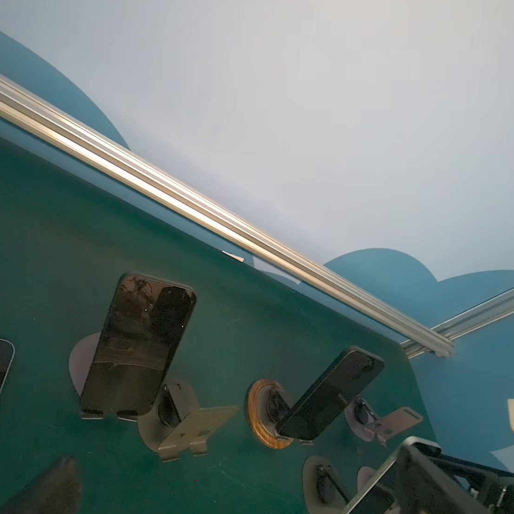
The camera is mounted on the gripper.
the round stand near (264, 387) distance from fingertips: 38.5 cm.
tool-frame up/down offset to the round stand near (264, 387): Down by 24.9 cm.
